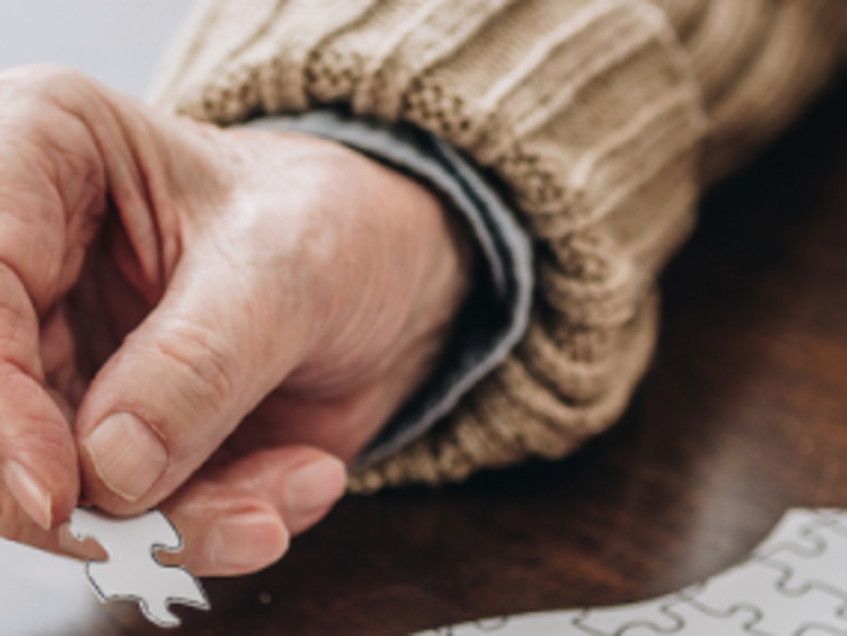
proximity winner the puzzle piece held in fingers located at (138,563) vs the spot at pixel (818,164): the puzzle piece held in fingers located at (138,563)
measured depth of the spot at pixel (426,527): 23.5 in
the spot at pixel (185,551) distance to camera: 21.4 in
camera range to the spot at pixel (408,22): 23.7 in
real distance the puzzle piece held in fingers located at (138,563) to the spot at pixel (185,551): 0.7 in
